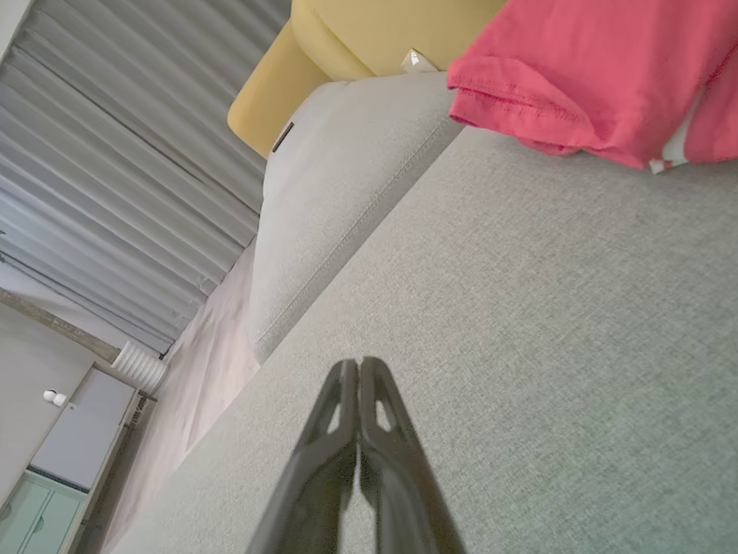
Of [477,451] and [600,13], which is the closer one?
[477,451]

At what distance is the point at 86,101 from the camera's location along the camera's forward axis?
339.6 cm

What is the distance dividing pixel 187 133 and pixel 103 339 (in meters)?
1.783

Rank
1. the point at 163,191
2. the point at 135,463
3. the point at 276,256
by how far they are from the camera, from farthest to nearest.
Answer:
the point at 163,191, the point at 135,463, the point at 276,256

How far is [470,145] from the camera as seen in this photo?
15.18 inches

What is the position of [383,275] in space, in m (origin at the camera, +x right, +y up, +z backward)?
(0.010, 0.001, -0.349)

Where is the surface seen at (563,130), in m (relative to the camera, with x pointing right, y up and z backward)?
(0.093, 0.069, -0.232)

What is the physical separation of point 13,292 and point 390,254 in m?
3.871

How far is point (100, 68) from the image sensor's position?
10.986 ft

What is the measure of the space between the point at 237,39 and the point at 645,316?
3836mm

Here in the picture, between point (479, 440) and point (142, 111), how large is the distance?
12.916 ft

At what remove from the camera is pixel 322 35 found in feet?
5.376

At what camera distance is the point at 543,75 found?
9.46 inches

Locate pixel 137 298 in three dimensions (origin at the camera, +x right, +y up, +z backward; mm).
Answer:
(-2037, -191, -3969)

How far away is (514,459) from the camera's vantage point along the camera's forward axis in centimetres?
16.8

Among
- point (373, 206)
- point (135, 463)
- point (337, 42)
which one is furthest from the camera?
point (135, 463)

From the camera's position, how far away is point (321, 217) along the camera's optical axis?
734mm

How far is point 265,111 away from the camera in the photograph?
2803mm

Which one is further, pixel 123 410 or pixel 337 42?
pixel 123 410

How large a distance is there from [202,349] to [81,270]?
1.718 meters

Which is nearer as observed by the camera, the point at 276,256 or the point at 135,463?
the point at 276,256

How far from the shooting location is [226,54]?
11.382ft

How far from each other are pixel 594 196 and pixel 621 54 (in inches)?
2.27
